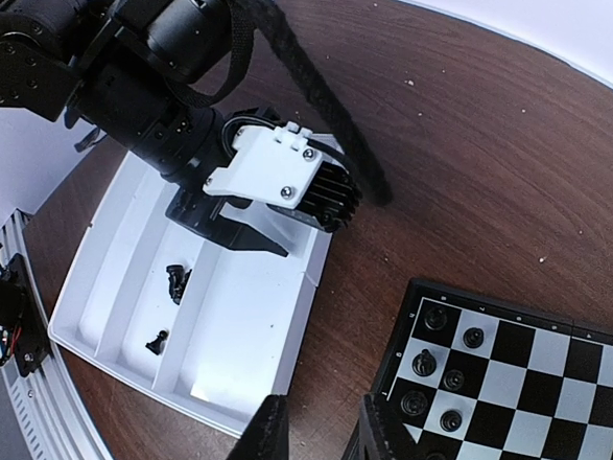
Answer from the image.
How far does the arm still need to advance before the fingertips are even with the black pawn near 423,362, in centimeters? The black pawn near 423,362: 11 centimeters.
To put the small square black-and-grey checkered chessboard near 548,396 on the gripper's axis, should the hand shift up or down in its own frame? You'd move down.
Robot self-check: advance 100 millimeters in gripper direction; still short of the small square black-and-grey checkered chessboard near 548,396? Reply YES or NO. NO
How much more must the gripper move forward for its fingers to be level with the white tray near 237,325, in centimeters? Roughly 17 centimeters.
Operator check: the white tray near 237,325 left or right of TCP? Left, judging by the image.
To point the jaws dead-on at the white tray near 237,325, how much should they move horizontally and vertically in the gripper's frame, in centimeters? Go 7 centimeters to the left and 12 centimeters down.
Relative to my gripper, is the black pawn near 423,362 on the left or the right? That's right.
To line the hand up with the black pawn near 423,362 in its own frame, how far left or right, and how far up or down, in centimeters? The alignment correction needed for the black pawn near 423,362 in gripper coordinates is 7 centimeters to the right and 10 centimeters down.
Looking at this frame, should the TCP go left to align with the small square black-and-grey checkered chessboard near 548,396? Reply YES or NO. NO
